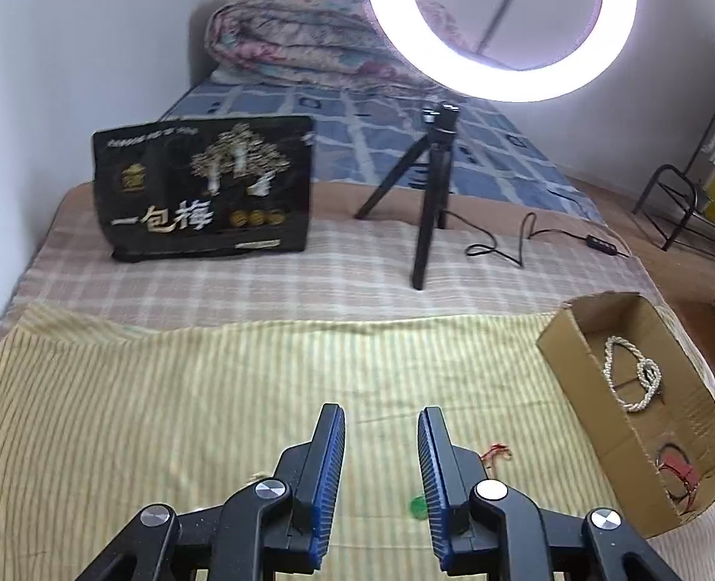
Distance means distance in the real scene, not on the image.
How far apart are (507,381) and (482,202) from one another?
35.0 cm

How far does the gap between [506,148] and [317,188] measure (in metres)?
0.630

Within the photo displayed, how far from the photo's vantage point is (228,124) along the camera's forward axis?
1.089 ft

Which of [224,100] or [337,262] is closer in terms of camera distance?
[337,262]

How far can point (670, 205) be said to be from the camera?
177.4cm

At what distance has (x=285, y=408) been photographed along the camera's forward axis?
0.289 metres

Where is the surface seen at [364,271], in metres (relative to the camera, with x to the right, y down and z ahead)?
(0.008, -0.021, 0.423)

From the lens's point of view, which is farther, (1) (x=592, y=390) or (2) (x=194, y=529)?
(1) (x=592, y=390)

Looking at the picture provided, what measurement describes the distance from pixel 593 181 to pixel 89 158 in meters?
2.233

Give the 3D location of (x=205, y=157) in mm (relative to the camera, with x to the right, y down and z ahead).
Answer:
(-152, -134, 343)

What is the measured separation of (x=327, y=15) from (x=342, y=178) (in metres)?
0.598

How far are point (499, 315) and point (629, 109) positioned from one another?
6.274 ft

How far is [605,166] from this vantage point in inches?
67.85

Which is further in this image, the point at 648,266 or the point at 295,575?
the point at 648,266

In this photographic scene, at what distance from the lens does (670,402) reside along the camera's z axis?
334 millimetres

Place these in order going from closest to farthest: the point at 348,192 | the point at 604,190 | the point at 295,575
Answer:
the point at 295,575, the point at 348,192, the point at 604,190

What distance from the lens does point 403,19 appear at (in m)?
0.270

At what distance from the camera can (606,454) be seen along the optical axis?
27.6 cm

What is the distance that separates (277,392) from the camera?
0.973 feet

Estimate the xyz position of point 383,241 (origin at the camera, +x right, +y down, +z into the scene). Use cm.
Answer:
(3.2, -6.1, 46.8)

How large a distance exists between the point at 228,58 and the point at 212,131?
2.424ft

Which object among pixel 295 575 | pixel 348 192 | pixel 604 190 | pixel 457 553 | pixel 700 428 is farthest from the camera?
pixel 604 190

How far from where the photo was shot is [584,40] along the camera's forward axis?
265 millimetres
